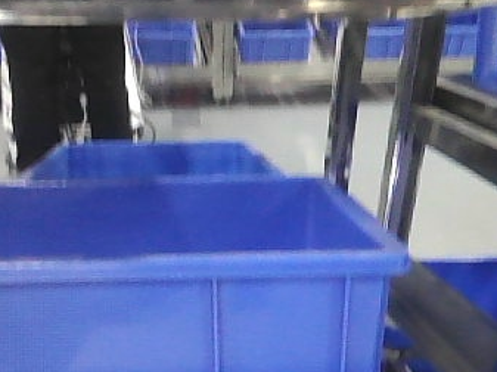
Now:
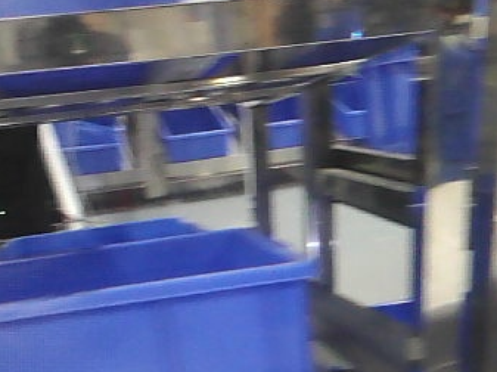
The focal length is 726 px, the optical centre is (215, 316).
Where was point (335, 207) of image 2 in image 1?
[424, 150]
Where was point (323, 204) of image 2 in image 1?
[414, 149]
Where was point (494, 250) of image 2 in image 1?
out of view
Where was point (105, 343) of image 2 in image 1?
[140, 317]
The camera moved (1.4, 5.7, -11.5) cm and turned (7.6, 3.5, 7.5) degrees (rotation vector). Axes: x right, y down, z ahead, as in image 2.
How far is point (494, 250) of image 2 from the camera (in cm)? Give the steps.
In image 1: out of view, so can't triangulate
Depth ≈ 70.2 cm
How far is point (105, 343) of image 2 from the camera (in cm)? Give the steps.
In image 1: (140, 317)
Lens distortion: small
Corrected for the turn = (140, 317) rotated by (-7.6, -3.5, -7.5) degrees = (101, 427)
Disparity in y = 427 − 343 = 84 px
Pixels from centre = 427 − 316 = 111 px
Depth = (focal length × move down − pixels from centre × move ahead) / disparity = (726 × 5.7 − 111 × (-11.5)) / 84 = (4138.2 − (-1276.5)) / 84 = 5414.7 / 84 = 64.5 cm
